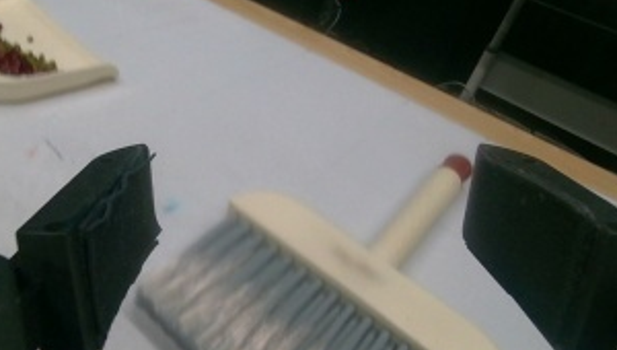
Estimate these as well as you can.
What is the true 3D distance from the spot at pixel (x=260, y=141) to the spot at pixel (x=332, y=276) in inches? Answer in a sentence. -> The distance of the spot at pixel (x=260, y=141) from the spot at pixel (x=332, y=276) is about 6 inches.
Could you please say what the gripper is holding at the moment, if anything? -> The gripper does not appear to be holding anything, as its dark jaws are open.
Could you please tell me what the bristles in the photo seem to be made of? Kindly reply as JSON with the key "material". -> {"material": "plastic"}
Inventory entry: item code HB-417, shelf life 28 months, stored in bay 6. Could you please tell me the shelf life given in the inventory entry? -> 28 months
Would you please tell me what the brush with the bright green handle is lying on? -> The handle is actually cream-coloured with a reddish tip, and the brush is lying on a whitish tabletop.
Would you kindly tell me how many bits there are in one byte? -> Eight bits
